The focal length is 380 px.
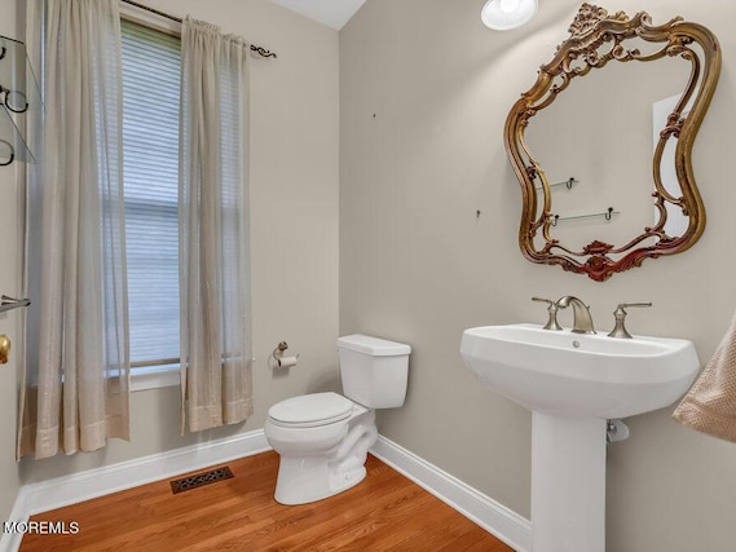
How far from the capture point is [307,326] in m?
2.48

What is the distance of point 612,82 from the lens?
4.17 feet

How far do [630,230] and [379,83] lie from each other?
162 centimetres

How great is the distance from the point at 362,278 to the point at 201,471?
1.40 m

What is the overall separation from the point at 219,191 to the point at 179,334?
2.59ft

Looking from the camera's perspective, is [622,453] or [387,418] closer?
[622,453]

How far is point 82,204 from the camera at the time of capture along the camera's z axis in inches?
67.0

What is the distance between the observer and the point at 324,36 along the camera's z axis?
8.43 feet

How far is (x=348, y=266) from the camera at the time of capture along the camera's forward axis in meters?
2.52

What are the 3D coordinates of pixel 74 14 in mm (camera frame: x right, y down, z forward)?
(-1309, -1164, 1696)

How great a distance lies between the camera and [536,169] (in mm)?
1468

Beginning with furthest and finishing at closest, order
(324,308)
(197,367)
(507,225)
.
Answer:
1. (324,308)
2. (197,367)
3. (507,225)

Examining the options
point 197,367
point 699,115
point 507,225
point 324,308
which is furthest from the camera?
point 324,308

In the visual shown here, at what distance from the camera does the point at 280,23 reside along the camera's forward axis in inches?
93.9

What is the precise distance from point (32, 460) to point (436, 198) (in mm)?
2218

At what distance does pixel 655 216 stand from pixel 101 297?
7.19ft

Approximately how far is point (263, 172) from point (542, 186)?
1576 millimetres

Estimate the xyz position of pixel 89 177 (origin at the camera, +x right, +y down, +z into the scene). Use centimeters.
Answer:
(-126, -44, 172)

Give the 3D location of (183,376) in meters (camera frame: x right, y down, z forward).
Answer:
(-0.94, 0.51, 1.95)

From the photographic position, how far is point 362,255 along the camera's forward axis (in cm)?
239

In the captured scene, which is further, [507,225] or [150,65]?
[150,65]

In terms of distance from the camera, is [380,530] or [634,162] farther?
[380,530]

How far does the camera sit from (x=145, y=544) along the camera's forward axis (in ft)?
4.96
